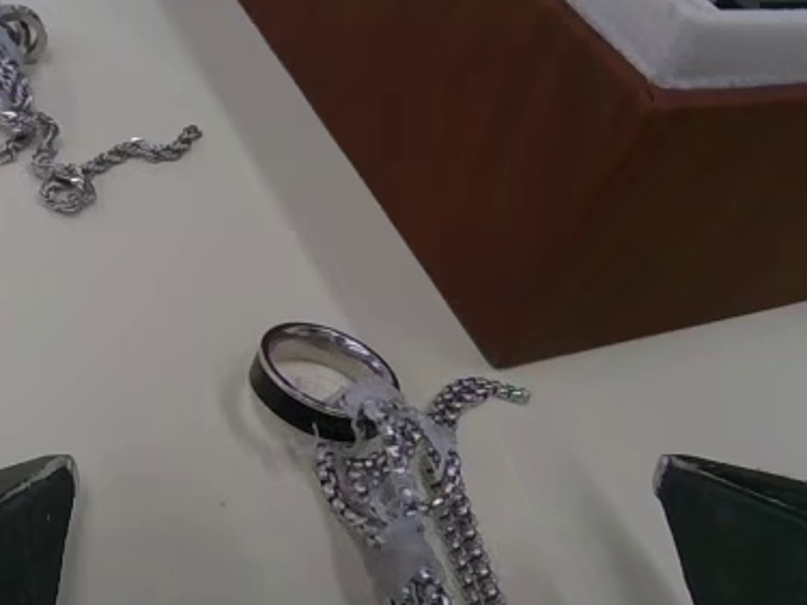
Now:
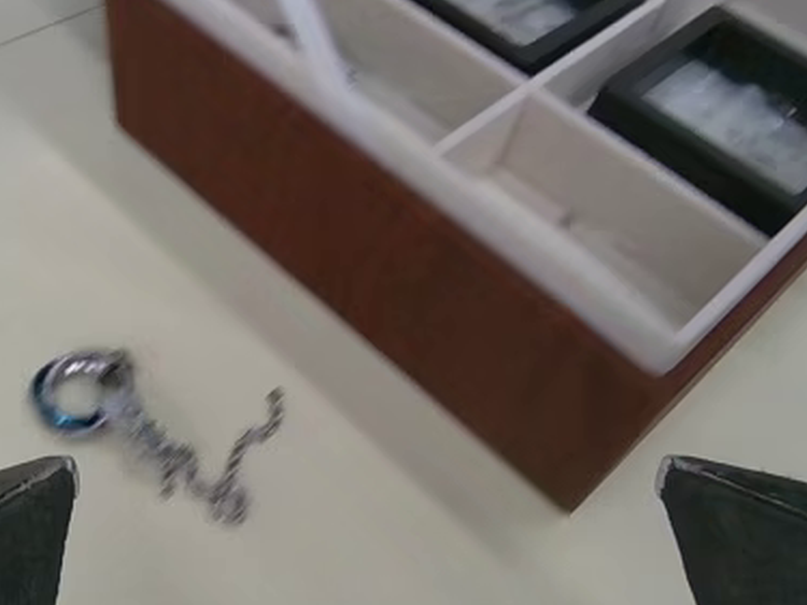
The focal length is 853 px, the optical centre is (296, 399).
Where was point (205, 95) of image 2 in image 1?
out of view
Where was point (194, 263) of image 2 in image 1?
[174, 7]
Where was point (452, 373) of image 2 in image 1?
[407, 143]
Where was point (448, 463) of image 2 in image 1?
[366, 262]
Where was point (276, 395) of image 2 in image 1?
[192, 130]
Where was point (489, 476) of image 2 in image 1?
[412, 292]
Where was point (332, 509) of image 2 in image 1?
[194, 246]
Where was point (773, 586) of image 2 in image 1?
on the gripper
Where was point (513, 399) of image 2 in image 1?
[465, 164]
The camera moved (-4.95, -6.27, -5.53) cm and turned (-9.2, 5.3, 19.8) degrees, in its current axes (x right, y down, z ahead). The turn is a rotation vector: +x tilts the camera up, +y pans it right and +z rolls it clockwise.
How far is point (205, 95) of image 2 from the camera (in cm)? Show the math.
Same point in image 1: out of view, so can't triangulate
Estimated depth ≈ 20.5 cm
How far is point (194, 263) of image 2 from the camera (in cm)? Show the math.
Same point in image 1: (174, 7)
Lens distortion: small
Corrected for the turn = (174, 7) rotated by (9.2, -5.3, -19.8) degrees = (-88, -95)
Disparity in y = -95 - 263 = -358 px
Pixels from centre = -95 - 399 = -494 px
Depth = (focal length × move down - pixels from centre × move ahead) / disparity = (853 × (-6.27) - (-494) × (-5.53)) / (-358) = (-5348.31 - 2731.82) / (-358) = -8080.13 / (-358) = 22.6 cm
